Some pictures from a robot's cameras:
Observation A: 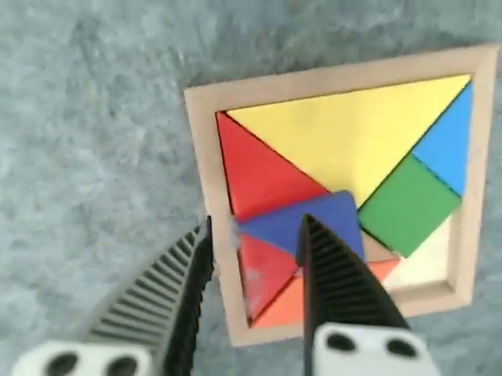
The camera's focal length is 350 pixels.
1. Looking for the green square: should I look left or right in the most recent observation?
Right.
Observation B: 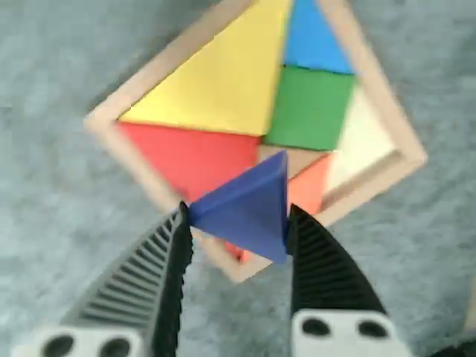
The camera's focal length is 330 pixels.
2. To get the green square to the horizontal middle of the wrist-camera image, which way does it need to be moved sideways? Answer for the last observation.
Left.
